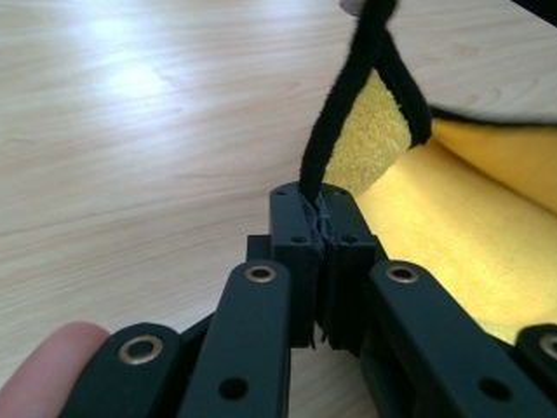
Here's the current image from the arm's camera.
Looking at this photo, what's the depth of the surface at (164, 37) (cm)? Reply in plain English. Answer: The depth is 31.1 centimetres.
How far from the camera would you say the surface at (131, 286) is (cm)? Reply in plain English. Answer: 17.5 centimetres.
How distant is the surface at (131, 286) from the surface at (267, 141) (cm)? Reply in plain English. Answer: approx 12.8 centimetres
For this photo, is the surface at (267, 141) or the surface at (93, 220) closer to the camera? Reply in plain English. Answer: Closer: the surface at (93, 220)
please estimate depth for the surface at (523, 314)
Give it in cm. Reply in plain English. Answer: 19.5 centimetres, roughly.
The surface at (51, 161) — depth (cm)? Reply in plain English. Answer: About 21.1 centimetres.
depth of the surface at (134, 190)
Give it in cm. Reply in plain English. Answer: The depth is 21.0 centimetres.
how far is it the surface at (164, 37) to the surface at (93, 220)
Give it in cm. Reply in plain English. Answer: Roughly 18.9 centimetres.
